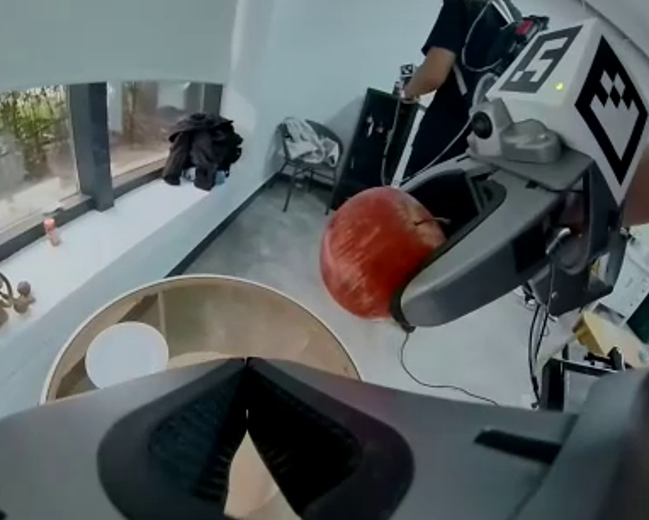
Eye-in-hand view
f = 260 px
the surface at (123, 107) depth (centimeters) ... 79.6
farther target (the surface at (298, 350), the surface at (337, 281)) ... surface at (298, 350)
the apple seen at (374, 250) / the surface at (306, 50) distance (centimeters) ... 278.9
3D dist the surface at (201, 276) to the surface at (298, 350) (centimeters) ... 33.3
